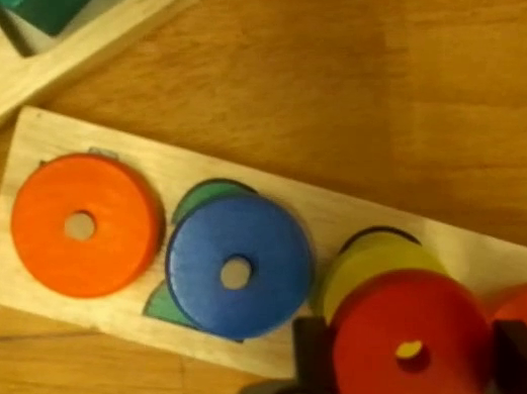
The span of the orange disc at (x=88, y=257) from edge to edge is 39 mm.
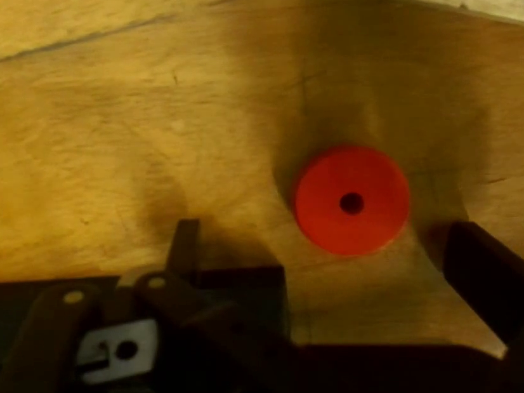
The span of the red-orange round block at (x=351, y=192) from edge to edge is 36 mm.
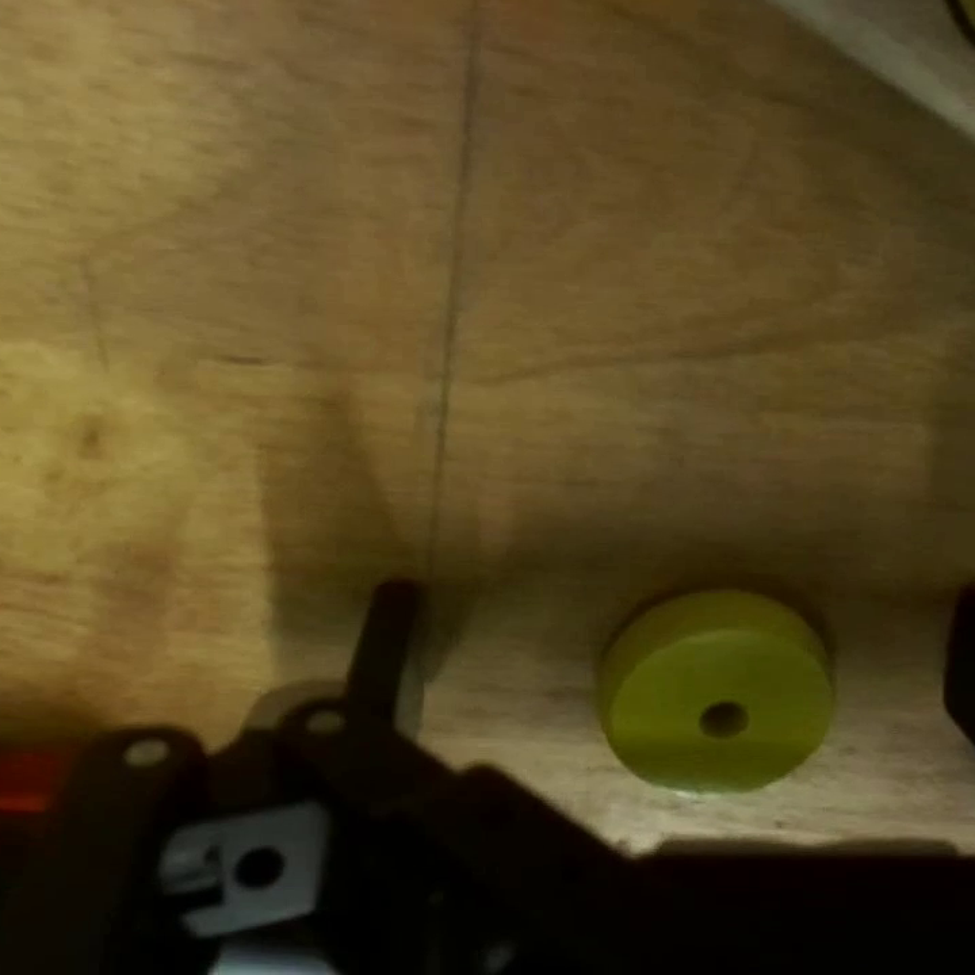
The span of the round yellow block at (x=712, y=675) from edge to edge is 36 mm.
